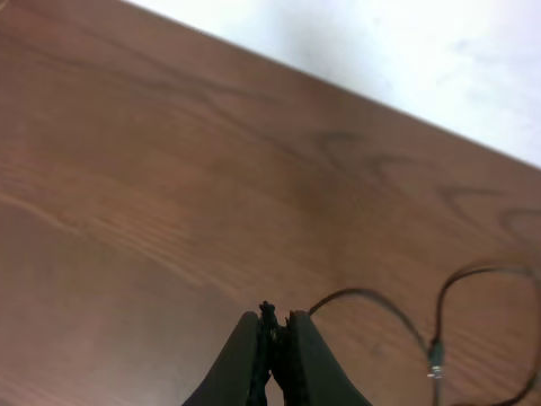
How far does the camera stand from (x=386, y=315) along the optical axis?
18.23 inches

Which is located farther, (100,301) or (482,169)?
(482,169)

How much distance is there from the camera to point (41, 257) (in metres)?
0.45

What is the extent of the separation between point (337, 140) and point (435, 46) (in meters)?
0.17

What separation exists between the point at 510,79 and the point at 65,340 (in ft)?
2.01

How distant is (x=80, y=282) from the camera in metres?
0.44

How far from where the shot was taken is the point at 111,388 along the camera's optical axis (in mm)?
410

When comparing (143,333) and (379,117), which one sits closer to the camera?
(143,333)

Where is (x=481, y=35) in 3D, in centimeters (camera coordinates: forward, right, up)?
(40.5, 23.8, 18.9)

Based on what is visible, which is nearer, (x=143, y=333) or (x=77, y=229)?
(x=143, y=333)

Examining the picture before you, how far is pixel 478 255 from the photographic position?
1.639ft

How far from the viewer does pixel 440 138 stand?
555 mm

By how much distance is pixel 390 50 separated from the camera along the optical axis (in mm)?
470

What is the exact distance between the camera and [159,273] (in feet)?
1.49

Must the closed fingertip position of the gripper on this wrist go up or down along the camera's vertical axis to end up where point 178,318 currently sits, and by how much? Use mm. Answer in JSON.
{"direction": "down", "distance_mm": 105}

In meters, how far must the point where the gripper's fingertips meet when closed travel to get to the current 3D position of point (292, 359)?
0.02

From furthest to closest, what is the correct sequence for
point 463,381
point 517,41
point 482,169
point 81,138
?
point 482,169
point 81,138
point 463,381
point 517,41

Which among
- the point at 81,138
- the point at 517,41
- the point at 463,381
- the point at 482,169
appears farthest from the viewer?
the point at 482,169

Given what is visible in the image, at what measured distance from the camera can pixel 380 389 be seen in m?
0.43

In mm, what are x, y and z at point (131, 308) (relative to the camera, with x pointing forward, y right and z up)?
(439, -166, -126)

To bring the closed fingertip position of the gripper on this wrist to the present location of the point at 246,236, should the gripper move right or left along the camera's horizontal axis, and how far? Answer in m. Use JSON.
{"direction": "left", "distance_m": 0.032}

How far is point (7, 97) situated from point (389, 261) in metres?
0.57

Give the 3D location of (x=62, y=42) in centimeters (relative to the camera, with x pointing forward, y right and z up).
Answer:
(54.7, -31.1, 24.0)

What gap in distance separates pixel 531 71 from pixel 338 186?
26.5cm

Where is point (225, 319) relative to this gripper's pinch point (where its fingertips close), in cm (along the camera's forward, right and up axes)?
(34.9, -5.4, -10.7)

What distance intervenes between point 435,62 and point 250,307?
1.266 ft

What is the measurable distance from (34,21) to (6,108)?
0.15 m
